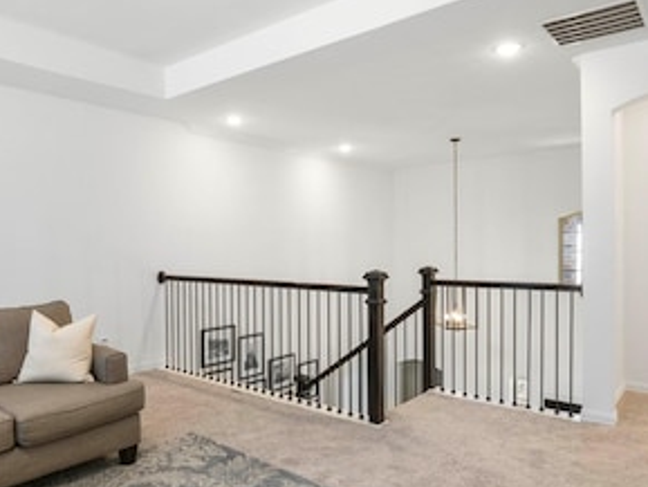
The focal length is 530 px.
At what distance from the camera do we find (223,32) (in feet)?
13.2

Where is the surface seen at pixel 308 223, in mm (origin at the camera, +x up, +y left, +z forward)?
(291, 320, 7693)

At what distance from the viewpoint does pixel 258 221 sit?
678cm

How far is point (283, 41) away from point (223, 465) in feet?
9.53

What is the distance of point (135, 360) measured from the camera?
511 cm

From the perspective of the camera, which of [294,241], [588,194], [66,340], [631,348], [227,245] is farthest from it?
[294,241]

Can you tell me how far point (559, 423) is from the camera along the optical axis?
3.98m

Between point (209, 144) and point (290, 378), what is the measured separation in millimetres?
3236

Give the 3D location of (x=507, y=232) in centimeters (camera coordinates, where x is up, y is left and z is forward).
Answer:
(17, -268, 860)

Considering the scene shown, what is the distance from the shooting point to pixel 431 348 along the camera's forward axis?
181 inches

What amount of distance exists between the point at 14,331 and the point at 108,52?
2462mm

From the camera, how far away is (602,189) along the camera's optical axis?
4.07 m

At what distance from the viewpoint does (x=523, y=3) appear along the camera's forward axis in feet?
10.7

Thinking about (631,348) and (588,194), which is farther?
(631,348)

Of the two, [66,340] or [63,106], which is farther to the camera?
[63,106]

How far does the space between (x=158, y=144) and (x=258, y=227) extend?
185cm

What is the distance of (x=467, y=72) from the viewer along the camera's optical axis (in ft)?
15.3

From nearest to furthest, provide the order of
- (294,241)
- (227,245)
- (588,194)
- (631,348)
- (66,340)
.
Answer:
(66,340) < (588,194) < (631,348) < (227,245) < (294,241)

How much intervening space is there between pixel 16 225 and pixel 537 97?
498cm

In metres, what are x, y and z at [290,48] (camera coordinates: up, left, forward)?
(1.40, 0.29, 3.82)

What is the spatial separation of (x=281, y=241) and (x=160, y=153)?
89.8 inches

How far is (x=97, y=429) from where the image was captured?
2.78 m

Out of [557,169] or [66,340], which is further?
[557,169]
